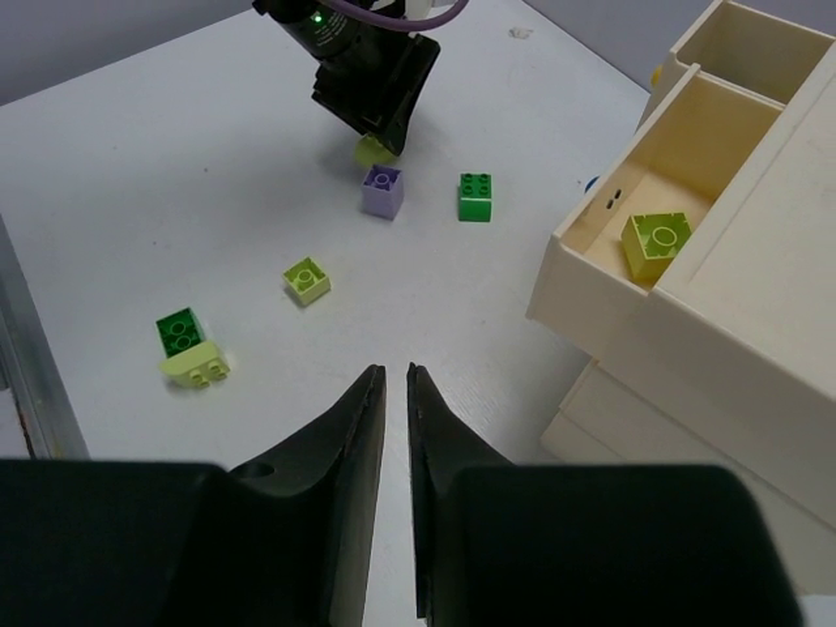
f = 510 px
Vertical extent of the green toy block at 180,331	0.022 metres
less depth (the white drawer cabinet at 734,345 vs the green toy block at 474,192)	the white drawer cabinet
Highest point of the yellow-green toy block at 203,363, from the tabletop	0.033 metres
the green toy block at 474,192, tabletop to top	0.022 metres
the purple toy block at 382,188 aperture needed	0.043 metres
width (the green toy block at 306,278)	0.032 metres
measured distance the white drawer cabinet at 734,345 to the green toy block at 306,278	0.371 metres
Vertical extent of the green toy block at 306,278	0.021 metres
